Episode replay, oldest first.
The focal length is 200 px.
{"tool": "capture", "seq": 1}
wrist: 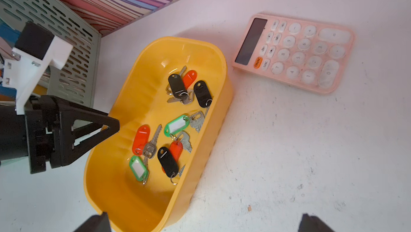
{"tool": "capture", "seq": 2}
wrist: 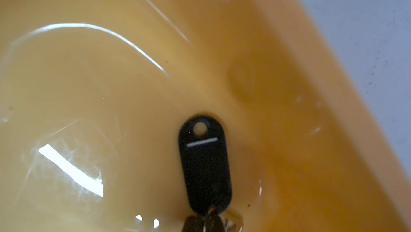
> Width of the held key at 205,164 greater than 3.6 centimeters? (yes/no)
no
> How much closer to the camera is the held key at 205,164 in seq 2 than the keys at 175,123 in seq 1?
23 centimeters
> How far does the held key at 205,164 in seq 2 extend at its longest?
4 centimeters
